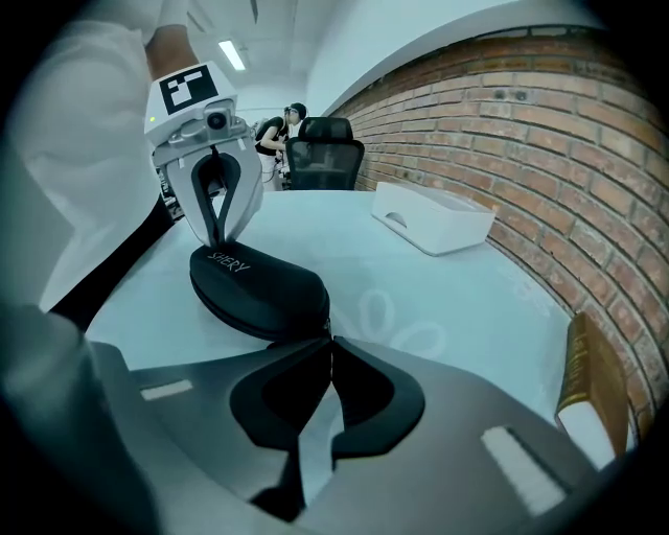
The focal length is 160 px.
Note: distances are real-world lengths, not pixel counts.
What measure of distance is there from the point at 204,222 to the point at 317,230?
0.682 ft

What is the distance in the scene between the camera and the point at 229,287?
0.319ft

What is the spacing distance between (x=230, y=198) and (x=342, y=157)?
3.392 feet

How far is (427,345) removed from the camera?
0.418ft

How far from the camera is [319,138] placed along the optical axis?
0.855 m

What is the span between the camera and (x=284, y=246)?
24.8 centimetres

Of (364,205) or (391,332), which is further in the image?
(364,205)

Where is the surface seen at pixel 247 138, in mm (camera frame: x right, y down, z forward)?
(-92, -131, 127)

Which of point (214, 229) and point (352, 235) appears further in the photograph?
point (352, 235)

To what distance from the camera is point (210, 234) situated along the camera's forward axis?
0.359ft

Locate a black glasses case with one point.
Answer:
[257,286]

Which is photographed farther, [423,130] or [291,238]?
[423,130]

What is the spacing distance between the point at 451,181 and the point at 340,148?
730mm

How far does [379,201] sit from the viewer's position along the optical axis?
340mm

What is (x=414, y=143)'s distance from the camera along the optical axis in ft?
1.904

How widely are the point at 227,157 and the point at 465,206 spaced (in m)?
0.396

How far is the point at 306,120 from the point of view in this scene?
79.4 cm

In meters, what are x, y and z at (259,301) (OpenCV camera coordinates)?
(-0.047, 0.024, 0.092)
